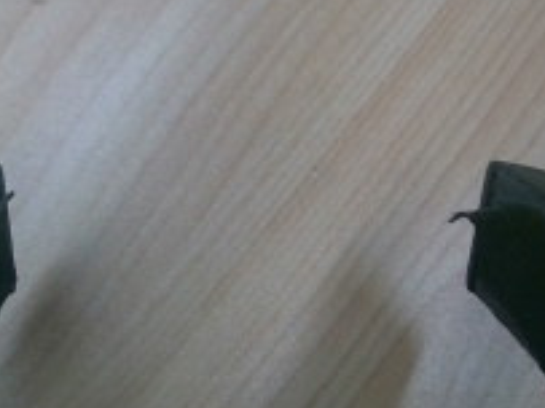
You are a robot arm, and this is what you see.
The spot at pixel (248,323) sits 114 mm from the camera.
The vector from the spot at pixel (463,210) to the spot at pixel (248,323) has a length of 53 mm.
Seen from the camera, the spot at pixel (401,22) lies at a depth of 145 mm.
The z-distance from the camera to the spot at pixel (339,293) is 119 mm.
Going straight from the spot at pixel (339,293) to the spot at pixel (366,283) covers 6 mm.
